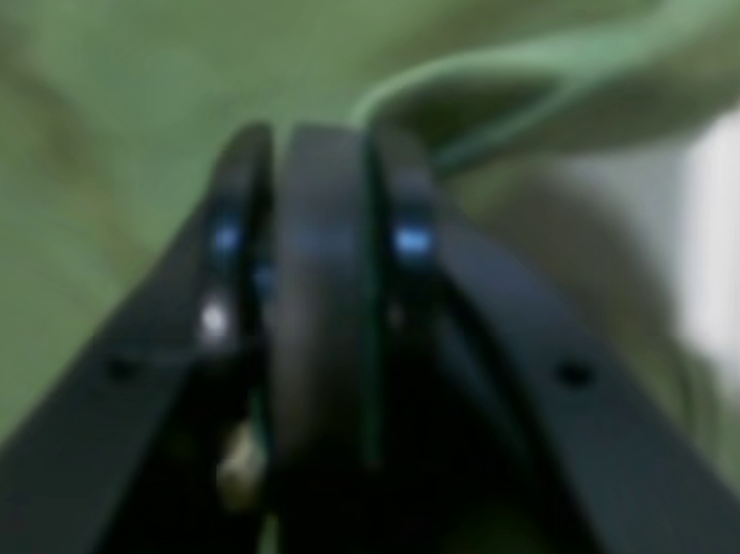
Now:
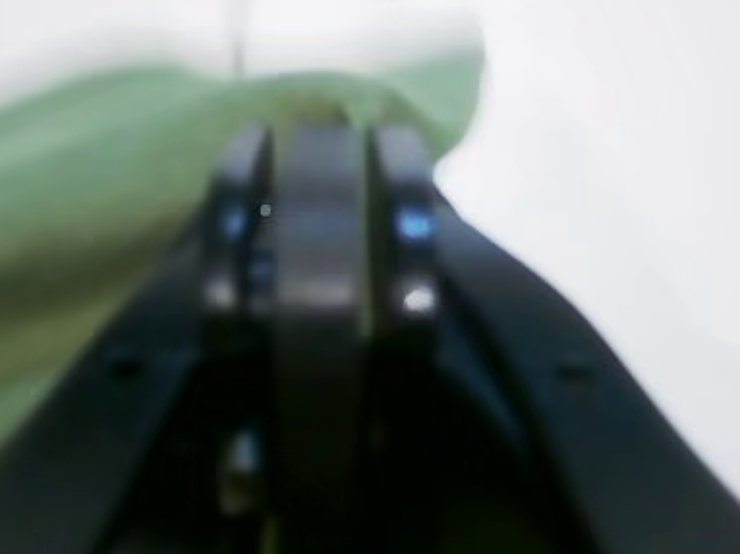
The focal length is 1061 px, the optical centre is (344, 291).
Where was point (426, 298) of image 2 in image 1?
on the gripper
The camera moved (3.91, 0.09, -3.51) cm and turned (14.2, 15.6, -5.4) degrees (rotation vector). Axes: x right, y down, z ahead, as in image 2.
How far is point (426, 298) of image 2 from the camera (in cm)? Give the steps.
Same point in image 1: it moves with the camera, so can't triangulate
Estimated depth ≈ 9.3 cm
